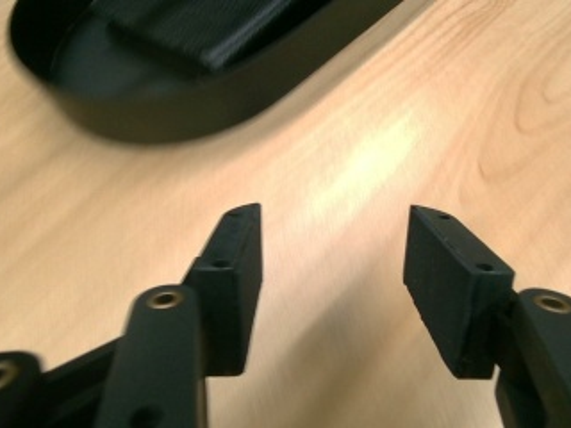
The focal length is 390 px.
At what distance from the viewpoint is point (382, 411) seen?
11.5cm

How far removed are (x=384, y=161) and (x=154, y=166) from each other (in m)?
0.100

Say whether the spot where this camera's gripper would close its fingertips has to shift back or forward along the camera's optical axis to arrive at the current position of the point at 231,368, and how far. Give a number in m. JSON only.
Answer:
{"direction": "back", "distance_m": 0.034}

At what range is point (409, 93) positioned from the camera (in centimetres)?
17.6

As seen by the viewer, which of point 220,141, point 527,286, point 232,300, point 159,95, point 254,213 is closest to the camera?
point 232,300

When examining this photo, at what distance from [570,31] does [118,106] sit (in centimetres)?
21.1

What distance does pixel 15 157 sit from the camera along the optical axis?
188mm

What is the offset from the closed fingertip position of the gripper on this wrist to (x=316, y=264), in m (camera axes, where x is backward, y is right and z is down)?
(-0.028, -0.002, 0.011)

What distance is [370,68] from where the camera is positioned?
0.187m

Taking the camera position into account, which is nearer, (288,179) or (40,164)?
(288,179)

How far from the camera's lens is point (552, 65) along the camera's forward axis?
0.567 feet

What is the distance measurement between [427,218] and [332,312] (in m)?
0.055

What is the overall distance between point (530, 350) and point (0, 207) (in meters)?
0.202

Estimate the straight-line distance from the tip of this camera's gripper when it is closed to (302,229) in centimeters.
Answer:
3.7

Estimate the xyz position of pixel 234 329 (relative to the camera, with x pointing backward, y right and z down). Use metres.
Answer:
(-0.076, -0.010, 0.023)

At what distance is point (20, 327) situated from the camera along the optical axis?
14.5 centimetres

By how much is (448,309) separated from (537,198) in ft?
0.302

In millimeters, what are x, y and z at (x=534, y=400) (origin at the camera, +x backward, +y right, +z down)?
(-61, 40, 30)

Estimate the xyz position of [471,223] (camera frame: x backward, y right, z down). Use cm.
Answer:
(-14.1, 6.9, 0.4)

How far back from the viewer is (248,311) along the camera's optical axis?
8.4cm

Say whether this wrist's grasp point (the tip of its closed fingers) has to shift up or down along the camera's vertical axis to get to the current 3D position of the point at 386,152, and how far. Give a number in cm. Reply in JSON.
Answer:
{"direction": "up", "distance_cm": 3.3}

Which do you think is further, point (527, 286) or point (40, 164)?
point (40, 164)

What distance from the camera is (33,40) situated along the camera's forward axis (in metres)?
0.200

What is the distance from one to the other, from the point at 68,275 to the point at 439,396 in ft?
0.459

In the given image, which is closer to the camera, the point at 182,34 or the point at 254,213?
the point at 254,213

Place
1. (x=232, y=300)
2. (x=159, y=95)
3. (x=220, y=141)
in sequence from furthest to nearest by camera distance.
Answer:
1. (x=220, y=141)
2. (x=159, y=95)
3. (x=232, y=300)

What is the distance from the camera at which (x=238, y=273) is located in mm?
74
